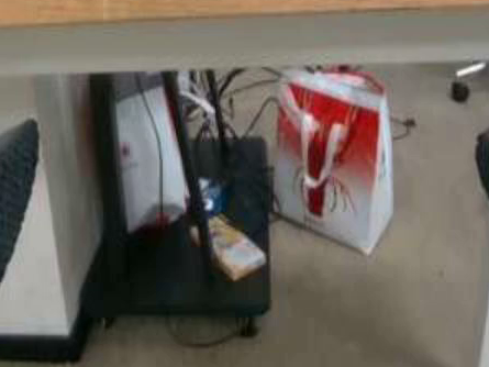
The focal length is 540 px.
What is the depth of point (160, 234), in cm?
136.0
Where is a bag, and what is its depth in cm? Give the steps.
Pixel: (335, 133)
Edge pixels: (275, 161), (392, 164)
Span in pixels = √((392 - 275)² + (164 - 161)²) = 117 px
Physical span ≈ 31.1 cm
Depth = focal length × physical span / span in pixels = 540 × 31.1 / 117 = 143.5 cm
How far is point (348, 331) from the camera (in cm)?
119.1
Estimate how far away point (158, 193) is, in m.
1.30
